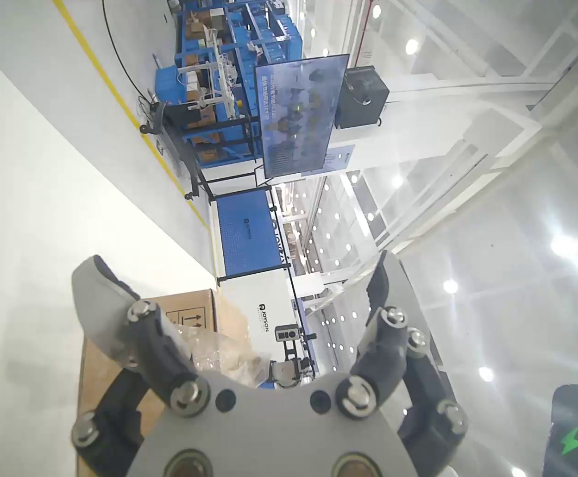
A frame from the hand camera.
Report the depth value at pixel (407,53). (Unit: m) Answer in a sentence. The camera is 3.88 m from pixel (407,53).
how far apart pixel (257,344) and pixel (460,126)
(Unit: m) Tell me briefly. 4.63 m or so.
Is pixel (223,391) more than 0.074 m from where the picture was taken? no
From the camera's point of view, is pixel (257,344) more than 2 m away? yes
Estimate how far from the lens pixel (228,103) is. (Unit: m) Answer in a sentence. Its depth is about 2.32 m.
Identify whichever of pixel (304,202) and pixel (460,126) lies farther from the camera. Answer in a sentence. I'd go with pixel (304,202).
How long would a straight line from pixel (304,202) to pixel (307,216) be (m)? Tell me briefly. Approximately 0.40 m.
